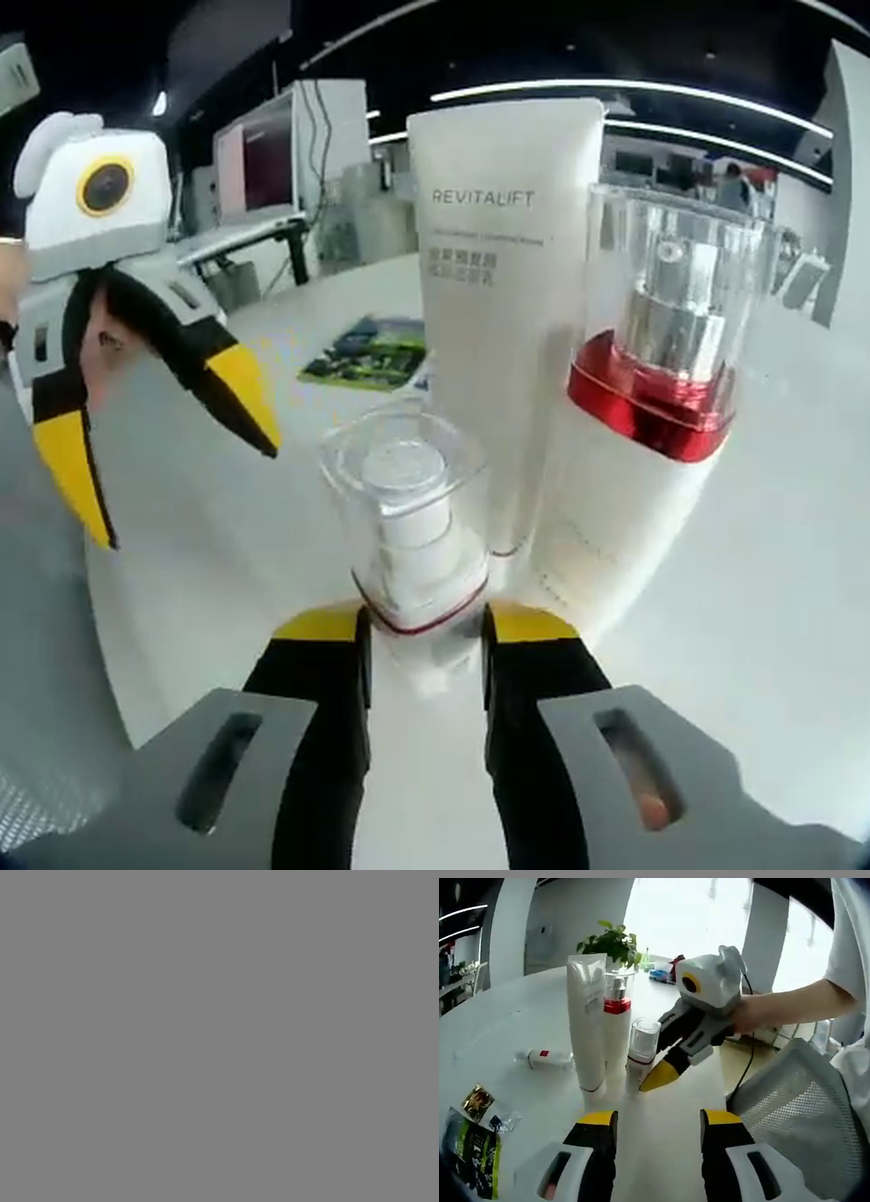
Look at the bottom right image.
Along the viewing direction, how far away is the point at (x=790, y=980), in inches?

67.4 in.

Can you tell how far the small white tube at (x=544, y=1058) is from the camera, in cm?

21.5 cm.

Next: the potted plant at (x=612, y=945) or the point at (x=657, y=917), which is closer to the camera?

The potted plant at (x=612, y=945).

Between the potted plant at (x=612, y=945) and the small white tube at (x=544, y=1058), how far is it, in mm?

767 mm.

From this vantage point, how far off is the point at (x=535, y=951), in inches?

86.8 in.

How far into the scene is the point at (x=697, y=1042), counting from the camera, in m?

0.180 m.

